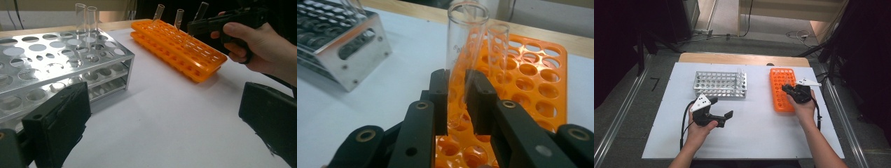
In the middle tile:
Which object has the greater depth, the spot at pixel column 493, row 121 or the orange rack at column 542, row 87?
The orange rack at column 542, row 87.
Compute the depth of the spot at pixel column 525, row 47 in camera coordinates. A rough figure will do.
Around 196 mm.
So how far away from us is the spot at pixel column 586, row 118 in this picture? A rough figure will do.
Around 185 mm.
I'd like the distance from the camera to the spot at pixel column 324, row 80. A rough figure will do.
Around 242 mm.
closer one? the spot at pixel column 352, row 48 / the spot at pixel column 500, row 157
The spot at pixel column 500, row 157.
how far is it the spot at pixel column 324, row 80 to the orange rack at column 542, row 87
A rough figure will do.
Around 306 mm.
